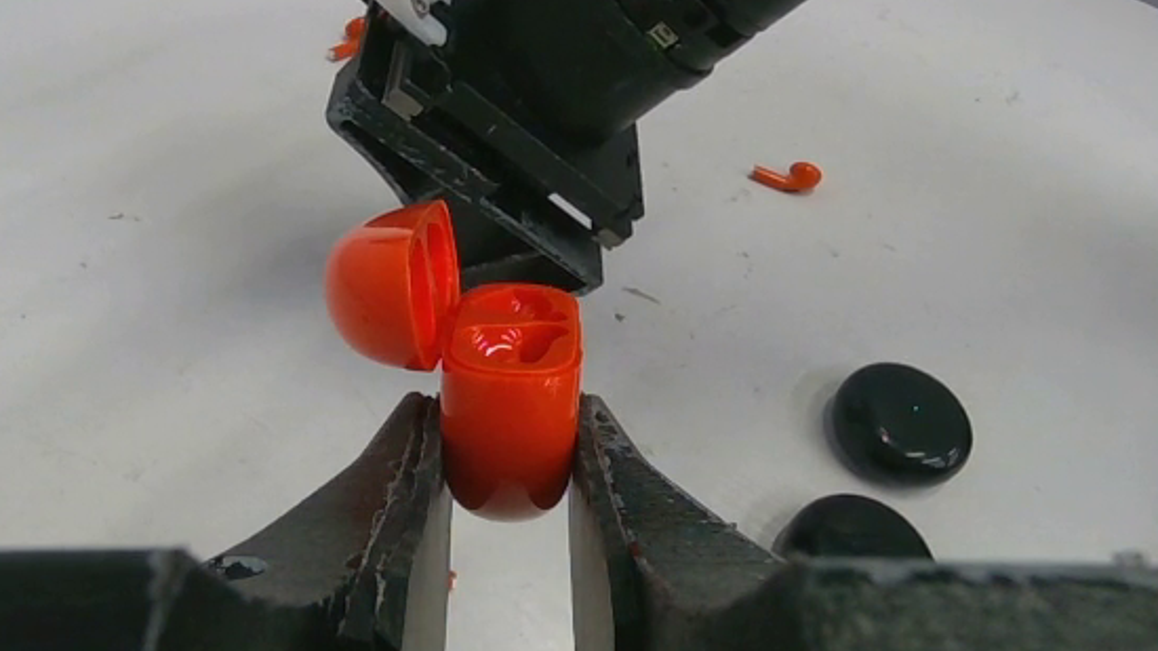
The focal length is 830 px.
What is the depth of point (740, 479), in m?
0.293
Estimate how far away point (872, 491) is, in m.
0.296
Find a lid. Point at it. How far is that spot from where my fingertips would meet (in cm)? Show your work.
Where the fingertips would meet: at (512, 414), depth ≈ 14.9 cm
Lid: at (392, 272), depth ≈ 11.6 cm
Forward = object depth - fingertip depth = 11.6 - 14.9 = -3.3 cm
Right of the fingertips ≈ -1.7 cm
Down from the fingertips ≈ -2.4 cm
Straight-line distance = √(forward² + right² + down²) = √((-3.3)² + (-1.7)² + (-2.4)²) = 4.4 cm
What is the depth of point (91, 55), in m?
0.399
